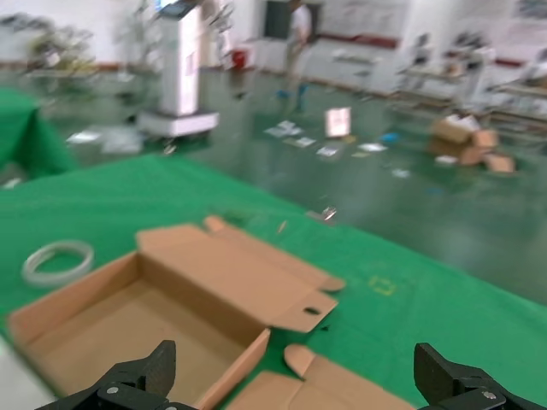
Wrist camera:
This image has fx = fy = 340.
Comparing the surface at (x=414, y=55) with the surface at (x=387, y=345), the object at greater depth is the surface at (x=414, y=55).
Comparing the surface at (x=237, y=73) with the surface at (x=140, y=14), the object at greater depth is the surface at (x=237, y=73).
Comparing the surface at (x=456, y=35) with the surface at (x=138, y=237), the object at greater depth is the surface at (x=456, y=35).
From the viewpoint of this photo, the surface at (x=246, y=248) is 0.64 m away.
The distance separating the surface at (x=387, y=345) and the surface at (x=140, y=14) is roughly 6.25 m.
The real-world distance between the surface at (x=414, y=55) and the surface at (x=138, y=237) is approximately 6.47 m.
